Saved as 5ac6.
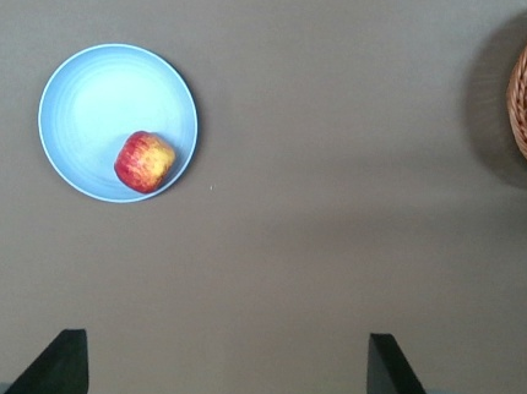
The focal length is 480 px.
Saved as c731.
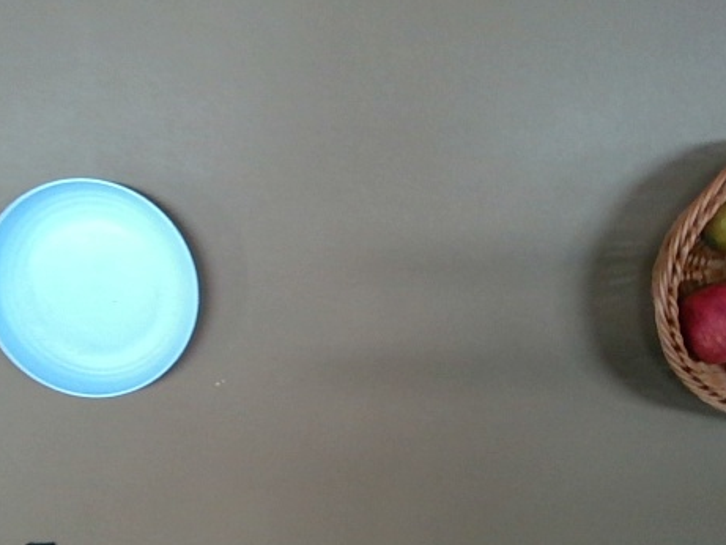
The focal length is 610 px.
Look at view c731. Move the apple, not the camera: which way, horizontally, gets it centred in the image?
left
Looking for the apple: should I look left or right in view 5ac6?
left
